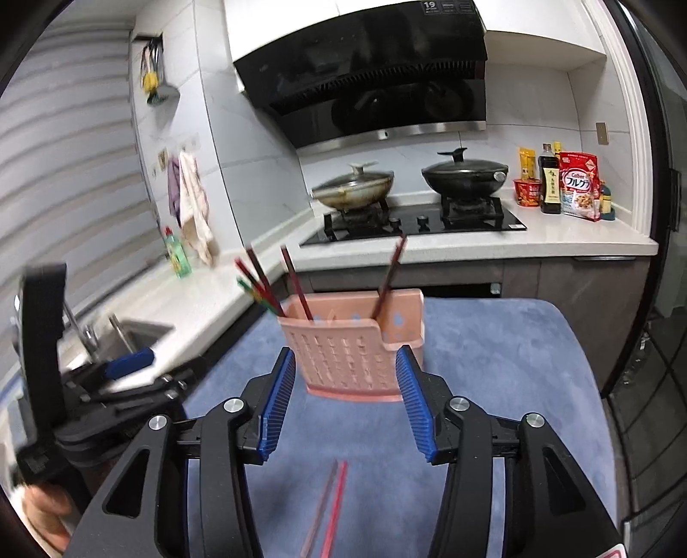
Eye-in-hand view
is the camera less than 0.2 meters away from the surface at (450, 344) no
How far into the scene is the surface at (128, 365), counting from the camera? about 0.17 meters
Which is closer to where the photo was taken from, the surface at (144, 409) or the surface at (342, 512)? the surface at (144, 409)
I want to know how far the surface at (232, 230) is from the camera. about 0.85 meters
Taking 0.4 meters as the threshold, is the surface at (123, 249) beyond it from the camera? yes
